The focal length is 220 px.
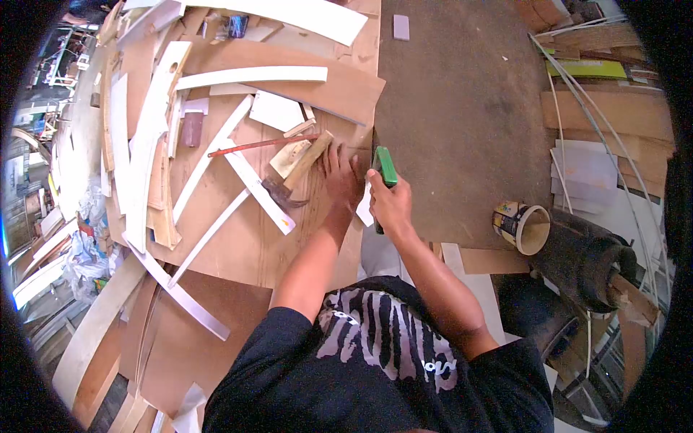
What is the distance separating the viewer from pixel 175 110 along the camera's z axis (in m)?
0.48

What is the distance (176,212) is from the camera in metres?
0.57

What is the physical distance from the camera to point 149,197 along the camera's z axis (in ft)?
1.67

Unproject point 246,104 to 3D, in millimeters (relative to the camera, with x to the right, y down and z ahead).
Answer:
(-260, -280, 506)

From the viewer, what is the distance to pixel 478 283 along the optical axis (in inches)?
49.04

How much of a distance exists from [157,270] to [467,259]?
67.30 inches

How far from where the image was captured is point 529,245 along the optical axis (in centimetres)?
101.4

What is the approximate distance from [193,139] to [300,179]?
35.3 centimetres

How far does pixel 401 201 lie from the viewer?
37.3cm

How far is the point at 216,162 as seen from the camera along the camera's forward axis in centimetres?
54.3

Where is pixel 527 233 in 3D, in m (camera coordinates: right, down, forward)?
(1.121, 0.151, 1.002)

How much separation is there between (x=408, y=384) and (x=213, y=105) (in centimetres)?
75.5

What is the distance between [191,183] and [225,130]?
0.19 meters

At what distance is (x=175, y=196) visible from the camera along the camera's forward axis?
58.7 cm

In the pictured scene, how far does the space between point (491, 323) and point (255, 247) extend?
1.44m

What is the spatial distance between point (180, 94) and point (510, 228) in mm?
1769

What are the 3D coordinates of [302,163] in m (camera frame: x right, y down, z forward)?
(-0.102, -0.110, 0.533)

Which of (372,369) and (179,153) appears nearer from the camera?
(372,369)

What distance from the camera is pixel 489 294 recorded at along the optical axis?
1160 mm

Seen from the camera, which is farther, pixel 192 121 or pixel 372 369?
pixel 192 121
